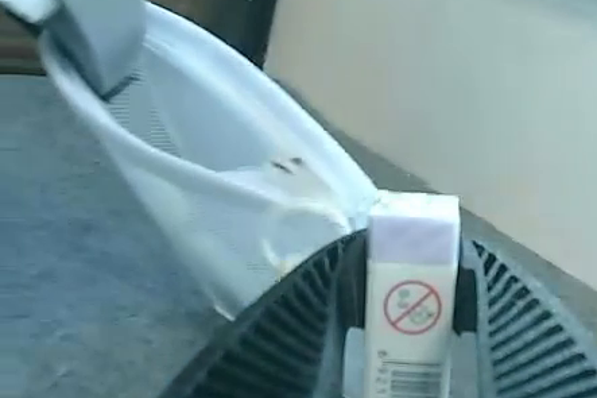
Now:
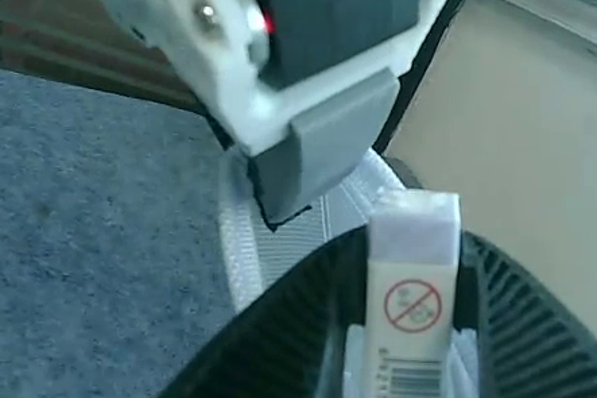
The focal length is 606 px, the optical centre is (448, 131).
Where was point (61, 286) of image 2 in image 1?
out of view
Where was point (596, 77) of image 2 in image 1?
out of view
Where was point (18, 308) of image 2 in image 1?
out of view
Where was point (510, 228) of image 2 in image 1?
[384, 114]
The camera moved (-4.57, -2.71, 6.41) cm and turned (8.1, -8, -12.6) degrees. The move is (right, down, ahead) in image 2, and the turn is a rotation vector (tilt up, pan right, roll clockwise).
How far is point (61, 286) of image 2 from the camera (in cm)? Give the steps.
Same point in image 1: out of view, so can't triangulate
Estimated depth ~ 30.0 cm
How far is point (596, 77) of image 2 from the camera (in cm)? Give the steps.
Same point in image 1: out of view, so can't triangulate
Estimated depth ~ 59.1 cm
